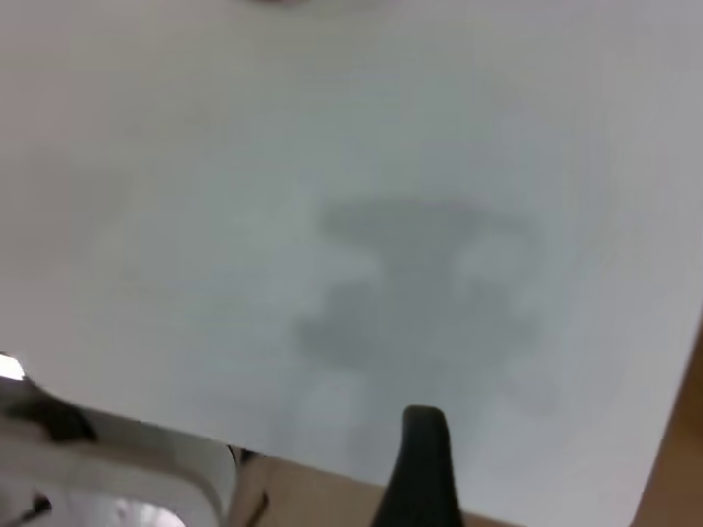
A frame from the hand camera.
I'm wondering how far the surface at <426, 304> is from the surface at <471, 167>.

9.7 centimetres

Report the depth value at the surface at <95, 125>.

42.7 centimetres

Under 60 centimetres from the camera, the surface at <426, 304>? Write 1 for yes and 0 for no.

1

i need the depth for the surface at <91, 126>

42.7 centimetres

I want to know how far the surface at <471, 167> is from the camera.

44.7 centimetres

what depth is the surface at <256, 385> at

44.5 centimetres

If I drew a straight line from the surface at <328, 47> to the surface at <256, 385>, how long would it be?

22.7 centimetres

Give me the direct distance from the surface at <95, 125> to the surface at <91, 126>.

0.2 centimetres

